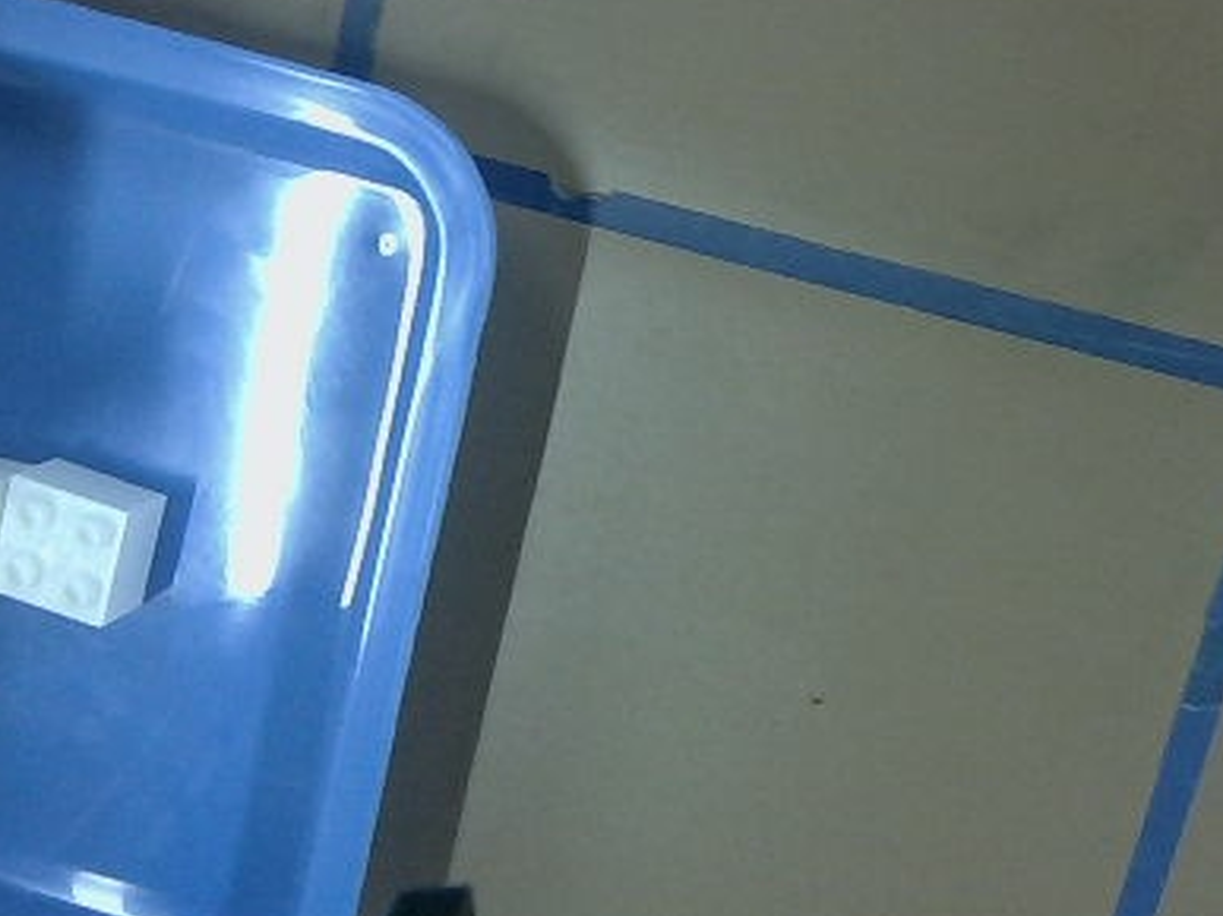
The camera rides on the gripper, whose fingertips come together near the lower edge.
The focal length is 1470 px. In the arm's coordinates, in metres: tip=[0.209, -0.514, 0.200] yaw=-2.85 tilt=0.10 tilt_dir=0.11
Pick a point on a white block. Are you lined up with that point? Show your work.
White block: pixel (80, 532)
Going straight down, the gripper lands at: (941, 536)
Error right in the image: about -0.212 m
Error up in the image: about 0.005 m
Image right, in the arm's axes = (cos(yaw), sin(yaw)) = (cos(-2.85), sin(-2.85)) = (-0.958, -0.287)
Image up, in the arm's axes = (-sin(yaw), cos(yaw)) = (0.287, -0.958)
Move = error right * image right + error up * image up = -0.212 * (-0.958, -0.287) + 0.005 * (0.287, -0.958) = (0.205, 0.056) m
Target = tip + move = (0.209, -0.514) + (0.205, 0.056) = (0.414, -0.458) m
Length of the move = sqrt(0.205^2 + 0.056^2) = 0.213 m
Lined up (within 0.02 m)? 0.213 >= 0.02, so no
